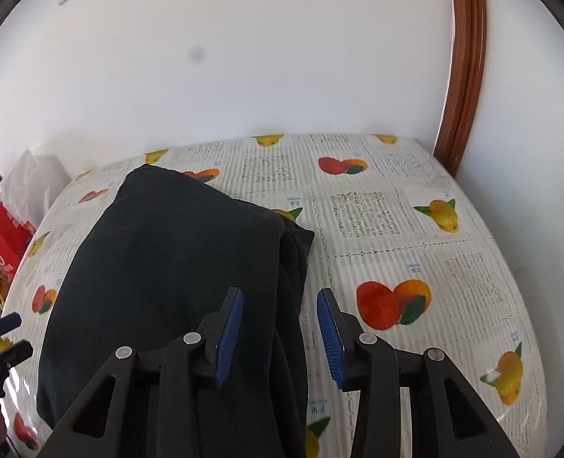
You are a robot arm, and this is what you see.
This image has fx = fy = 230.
The estimated depth of pixel 201,274 from the camera is 158 millimeters.
For pixel 120,289 versus pixel 164,58, the deeper object is pixel 164,58.
For pixel 120,107 versus pixel 210,44, the deeper object is pixel 120,107.
Looking through the camera, pixel 297,116 is about 481 millimeters away.
Measured point to point, pixel 164,58 and pixel 120,289 are 455 millimeters apart.
The picture puts pixel 109,127 at a depth of 423 millimeters.
Pixel 120,107 and pixel 201,274 sit about 508 millimeters from each other.
